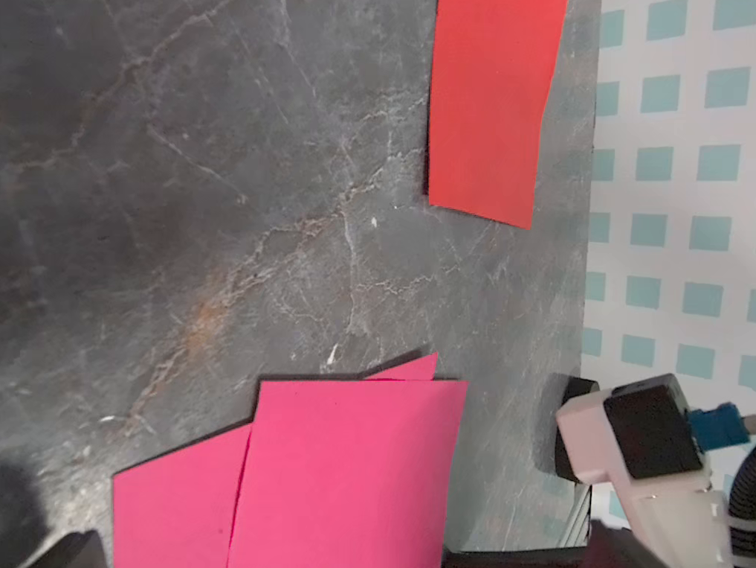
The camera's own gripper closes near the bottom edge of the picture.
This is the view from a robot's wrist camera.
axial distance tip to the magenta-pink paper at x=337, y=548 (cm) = 5.9
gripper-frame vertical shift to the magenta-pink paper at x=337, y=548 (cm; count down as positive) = 7.5
